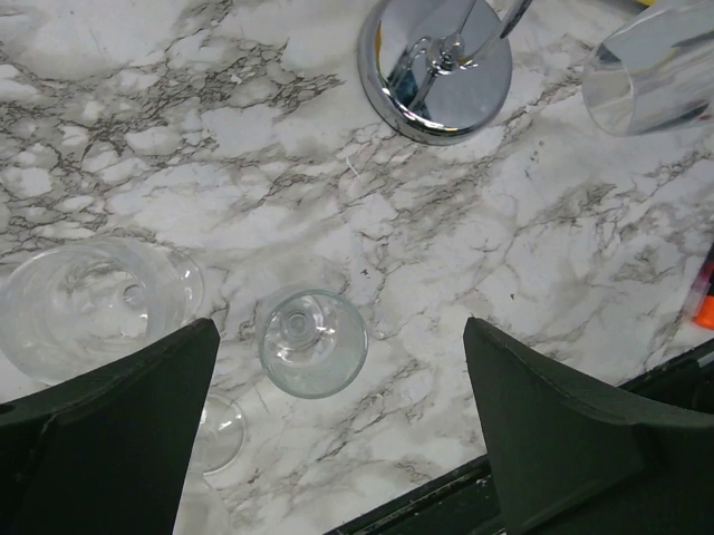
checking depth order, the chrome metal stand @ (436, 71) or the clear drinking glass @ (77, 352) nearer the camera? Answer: the clear drinking glass
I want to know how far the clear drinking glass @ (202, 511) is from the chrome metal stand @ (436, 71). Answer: 42.6 cm
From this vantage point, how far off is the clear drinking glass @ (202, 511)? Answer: 36.1 cm
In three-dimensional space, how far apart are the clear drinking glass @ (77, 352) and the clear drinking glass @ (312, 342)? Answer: 21.1 cm
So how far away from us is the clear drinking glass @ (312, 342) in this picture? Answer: 38.1 cm
